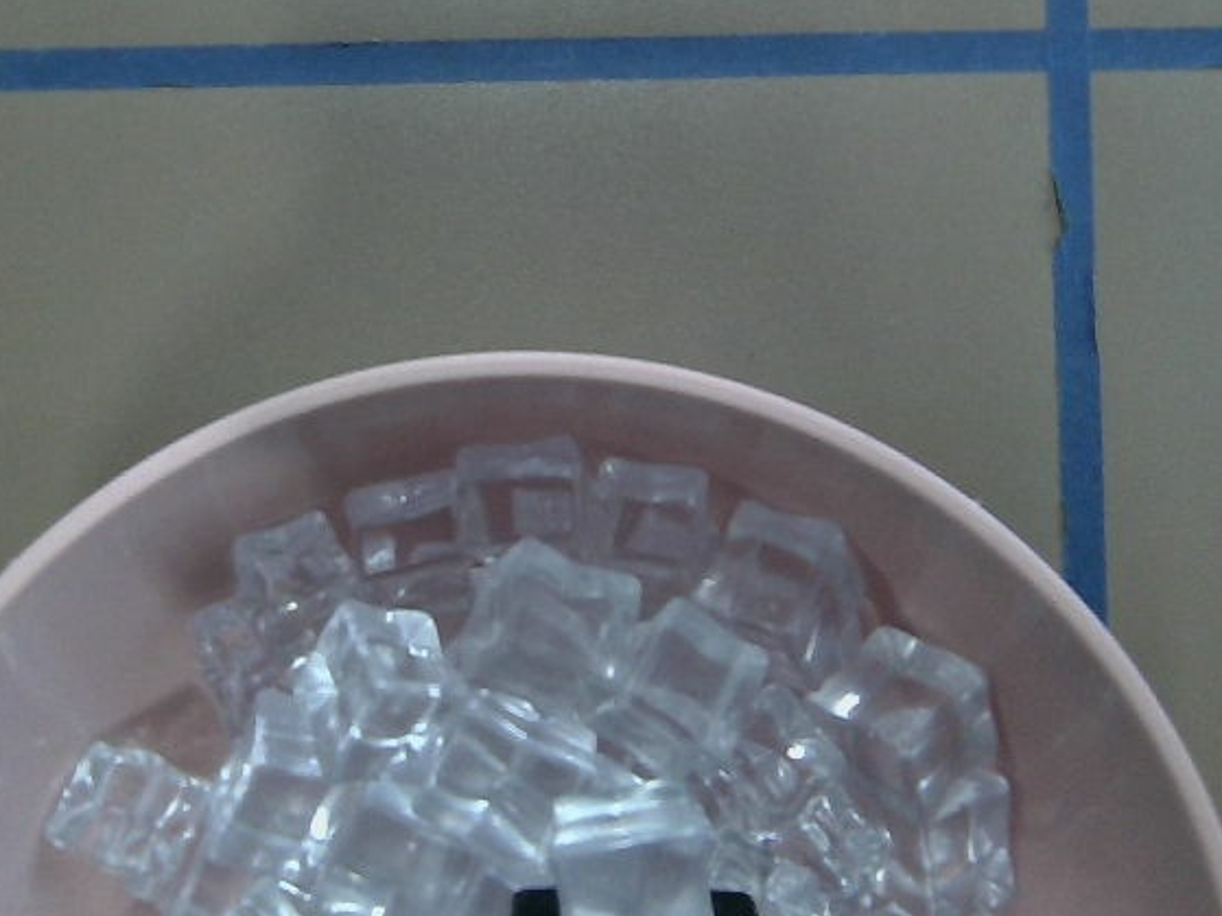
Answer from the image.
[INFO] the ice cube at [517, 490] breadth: 0.9 inches
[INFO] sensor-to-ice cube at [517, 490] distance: 7.3 inches
